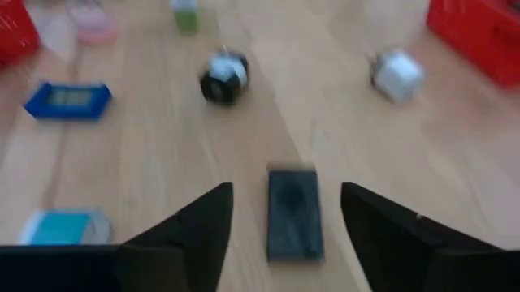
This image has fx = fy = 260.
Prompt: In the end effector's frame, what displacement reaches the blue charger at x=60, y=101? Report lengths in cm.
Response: left by 19.0, then up by 1.2, then forward by 13.5

